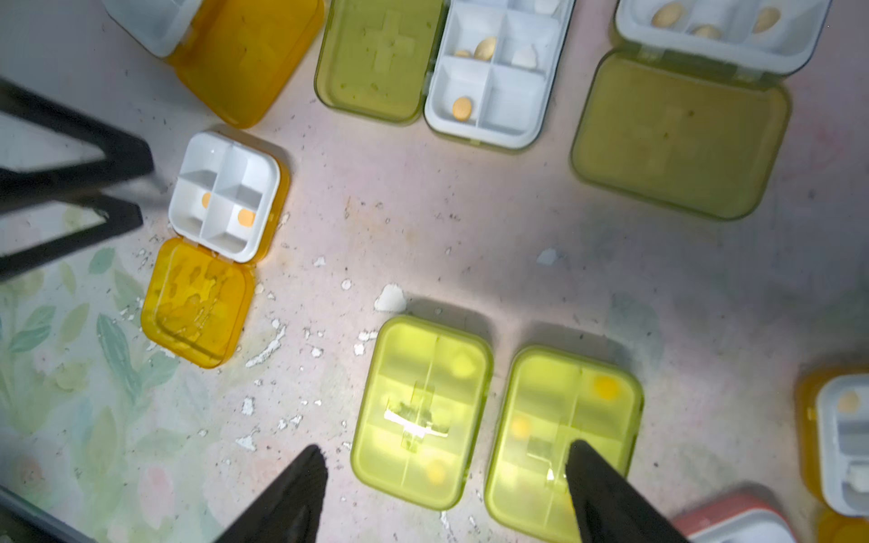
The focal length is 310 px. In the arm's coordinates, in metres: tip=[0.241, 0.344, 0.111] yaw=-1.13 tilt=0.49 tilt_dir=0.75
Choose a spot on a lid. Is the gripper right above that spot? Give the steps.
Lid: at (430, 374)
Spot straight below the gripper: (460, 375)
Gap right in the image: about -0.017 m
Gap up in the image: about 0.000 m
Image right, in the arm's axes = (cos(yaw), sin(yaw)) = (cos(-1.13), sin(-1.13)) = (0.427, -0.904)
Image up, in the arm's axes = (-sin(yaw), cos(yaw)) = (0.904, 0.427)
Move = gap right * image right + gap up * image up = -0.017 * (0.427, -0.904) + 0.000 * (0.904, 0.427) = (-0.007, 0.015) m
Target = tip + move = (0.241, 0.344) + (-0.007, 0.015) = (0.234, 0.359) m
Distance to move = sqrt((-0.007)^2 + 0.015^2) = 0.017 m
Lined up (within 0.02 m)? 0.017 < 0.02, so yes
